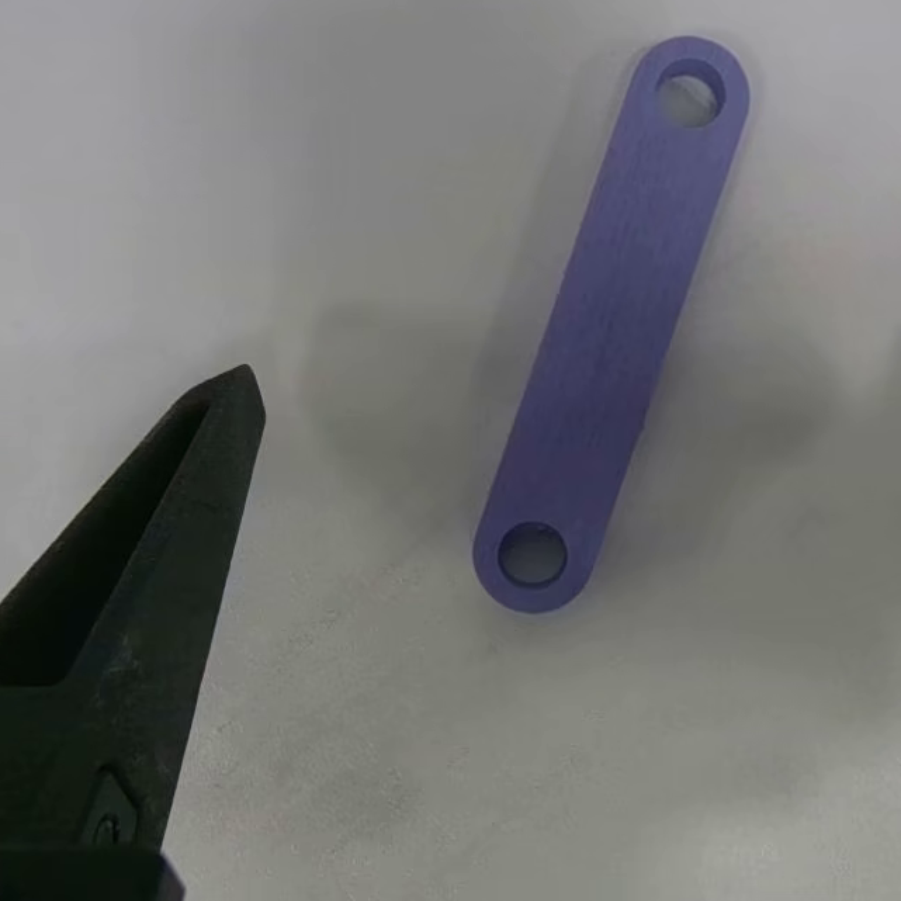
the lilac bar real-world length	90 millimetres.
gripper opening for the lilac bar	18 millimetres.
